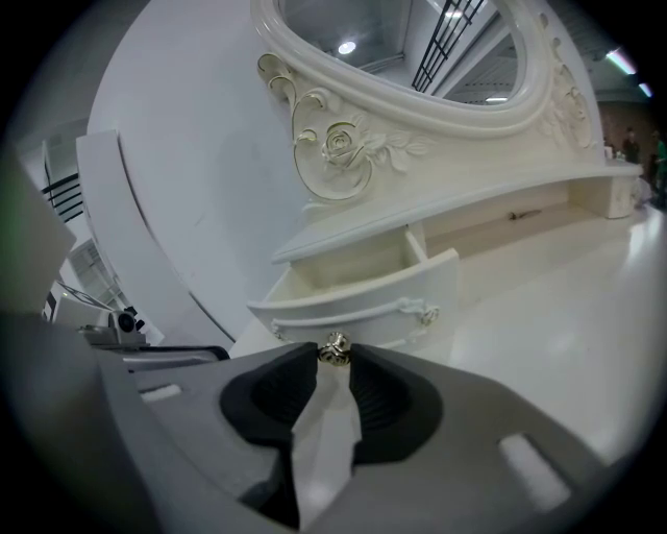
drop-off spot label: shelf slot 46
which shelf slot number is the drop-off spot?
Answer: slot 46
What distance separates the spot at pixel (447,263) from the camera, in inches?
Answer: about 3.8 inches
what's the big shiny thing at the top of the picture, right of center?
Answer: a mirror
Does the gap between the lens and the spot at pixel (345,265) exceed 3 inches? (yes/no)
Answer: yes
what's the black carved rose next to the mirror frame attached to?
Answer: the rose is cream-white, not black; it's on the mirror's frame
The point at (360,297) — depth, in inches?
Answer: about 3.8 inches
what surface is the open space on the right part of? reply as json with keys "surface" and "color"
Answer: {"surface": "vanity tabletop", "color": "white"}
